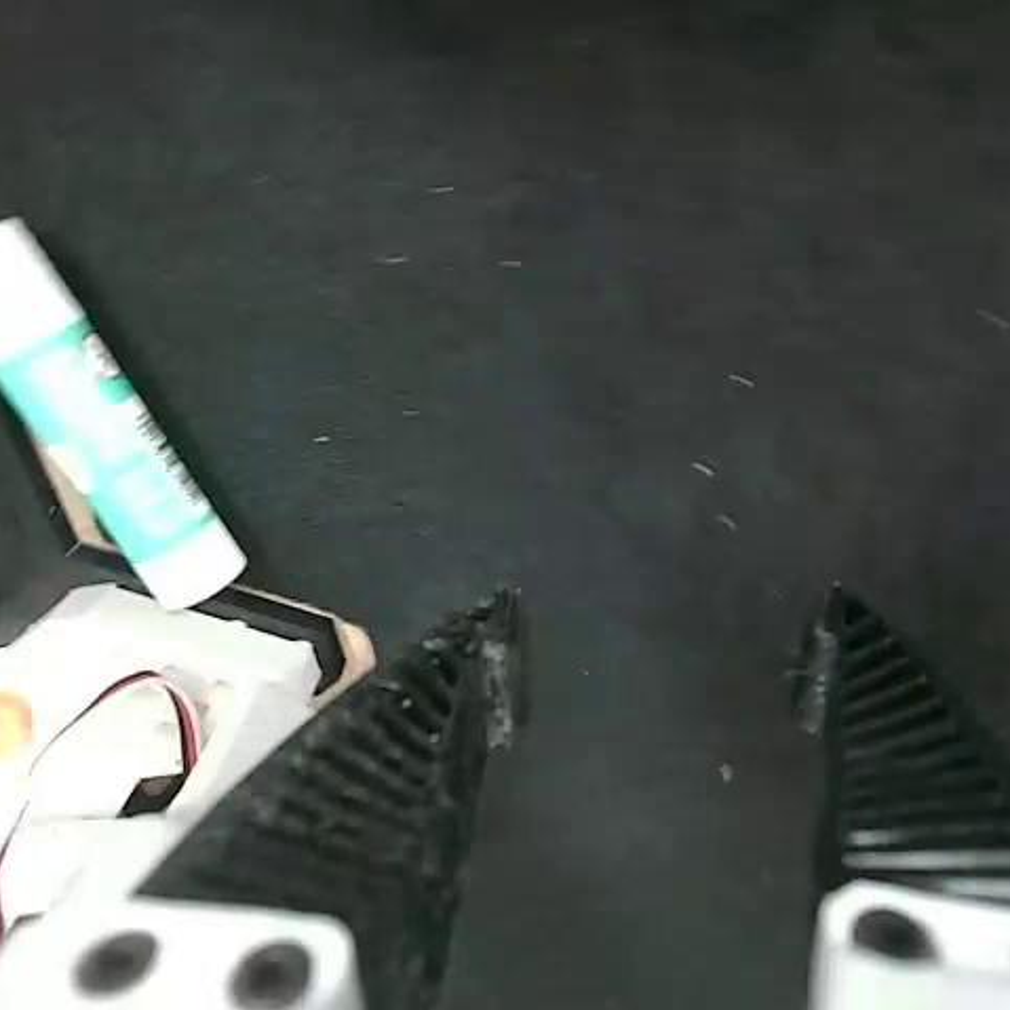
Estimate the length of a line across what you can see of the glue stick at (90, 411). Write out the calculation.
Actual size ≈ 2.1 cm
Edge pixels: (40, 448), (130, 382)
Size in the image = √((130 − 40)² + (448 − 382)²) = 112 px
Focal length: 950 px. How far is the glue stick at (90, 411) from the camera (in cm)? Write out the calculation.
Distance = focal length × actual size / size in the image = 950 × 2.1 / 112 = 17.8 cm
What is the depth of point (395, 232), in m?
0.188
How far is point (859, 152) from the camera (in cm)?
18.4
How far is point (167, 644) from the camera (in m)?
0.211
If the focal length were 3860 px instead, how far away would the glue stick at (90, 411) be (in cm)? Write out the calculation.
Distance = focal length × actual size / size in the image = 3860 × 2.1 / 112 = 72.4 cm
